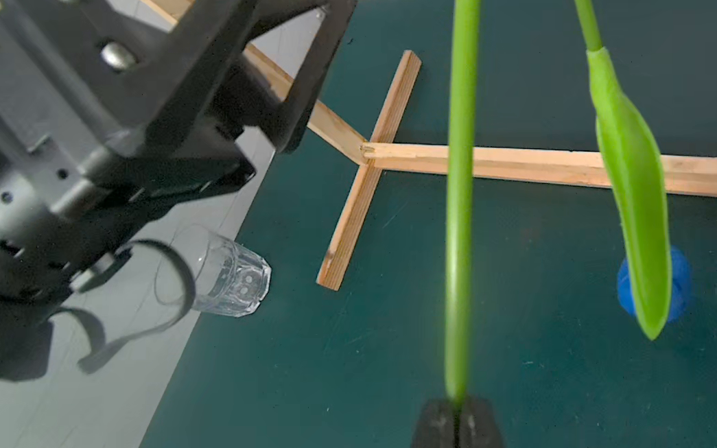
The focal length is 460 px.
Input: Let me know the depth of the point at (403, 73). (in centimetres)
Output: About 54 cm.
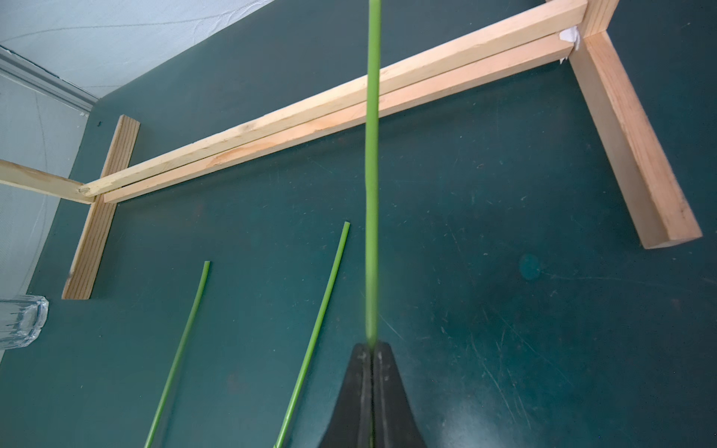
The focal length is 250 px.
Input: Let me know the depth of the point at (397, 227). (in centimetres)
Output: About 20 cm.
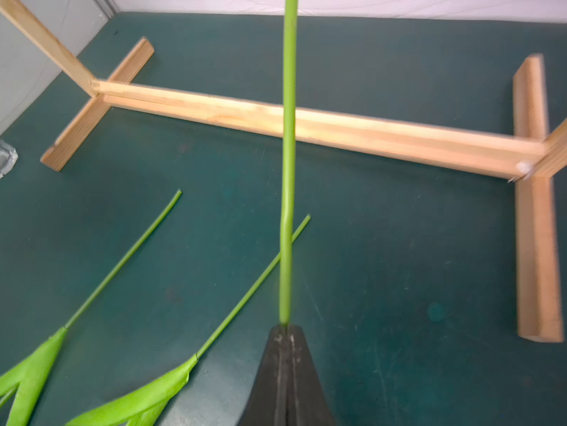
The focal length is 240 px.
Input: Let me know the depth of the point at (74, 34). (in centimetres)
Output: About 53 cm.
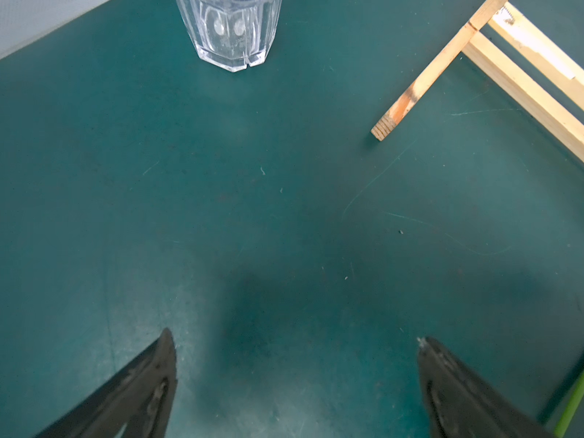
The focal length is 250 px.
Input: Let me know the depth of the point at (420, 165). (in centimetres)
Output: About 19 cm.
